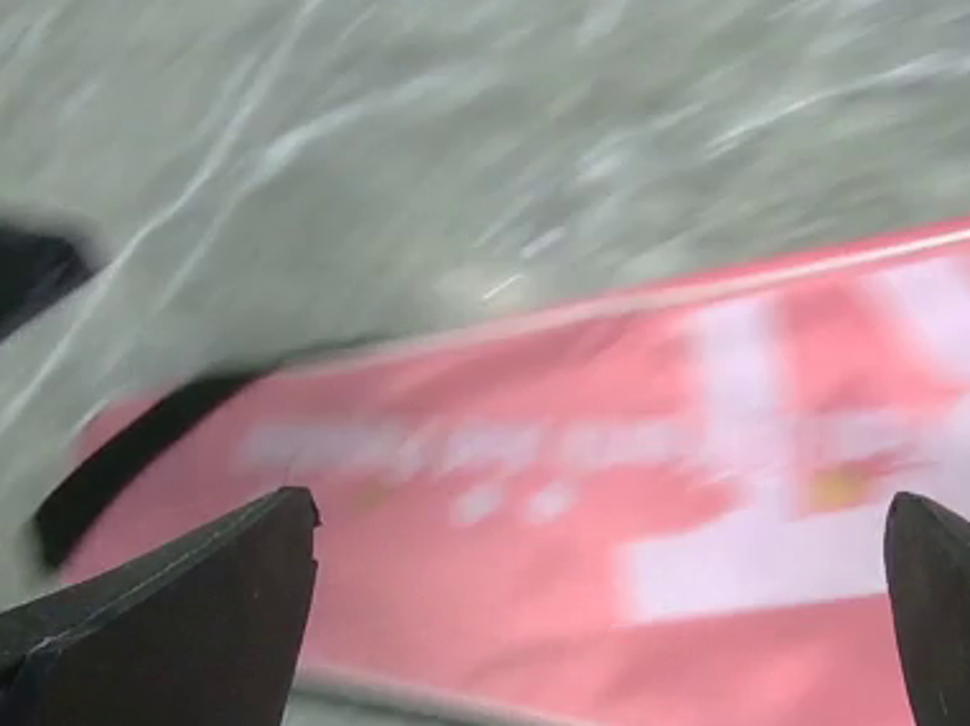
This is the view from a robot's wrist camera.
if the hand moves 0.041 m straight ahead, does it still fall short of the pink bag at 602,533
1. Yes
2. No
1. Yes
